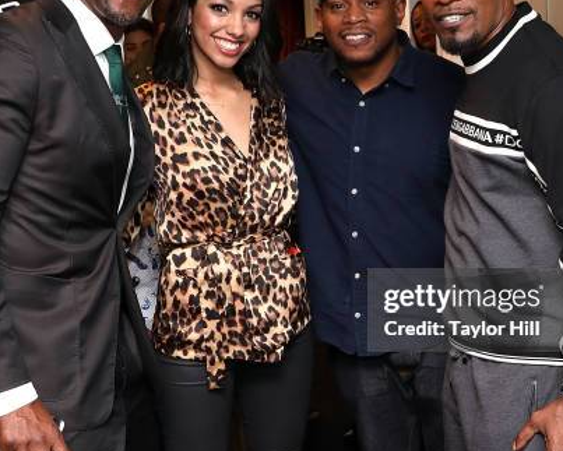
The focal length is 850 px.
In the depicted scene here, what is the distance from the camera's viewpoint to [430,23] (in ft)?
5.73

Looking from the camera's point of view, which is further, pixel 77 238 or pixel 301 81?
pixel 301 81

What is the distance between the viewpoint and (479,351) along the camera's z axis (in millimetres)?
1653

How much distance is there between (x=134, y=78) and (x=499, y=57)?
1.26 m

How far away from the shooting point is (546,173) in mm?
1429

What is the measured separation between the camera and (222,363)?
73.0 inches

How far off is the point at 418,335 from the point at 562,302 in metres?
0.48

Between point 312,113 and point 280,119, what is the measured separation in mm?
102

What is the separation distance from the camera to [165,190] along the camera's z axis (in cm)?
180

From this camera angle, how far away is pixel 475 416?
1.67 meters

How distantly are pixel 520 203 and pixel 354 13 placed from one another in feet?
2.28

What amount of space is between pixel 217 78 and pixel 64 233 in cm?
62

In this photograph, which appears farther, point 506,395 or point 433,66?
point 433,66

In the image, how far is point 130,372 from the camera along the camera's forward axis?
175 centimetres

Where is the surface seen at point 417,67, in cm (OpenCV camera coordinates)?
(33, -38, 203)

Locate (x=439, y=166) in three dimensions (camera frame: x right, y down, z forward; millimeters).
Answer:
(369, -137, 1971)

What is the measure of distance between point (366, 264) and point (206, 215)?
1.41 ft

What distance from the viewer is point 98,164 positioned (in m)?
1.54

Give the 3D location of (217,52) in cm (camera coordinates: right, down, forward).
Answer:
(-15, -39, 191)

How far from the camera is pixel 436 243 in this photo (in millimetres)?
2007

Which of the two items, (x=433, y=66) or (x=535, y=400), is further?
(x=433, y=66)
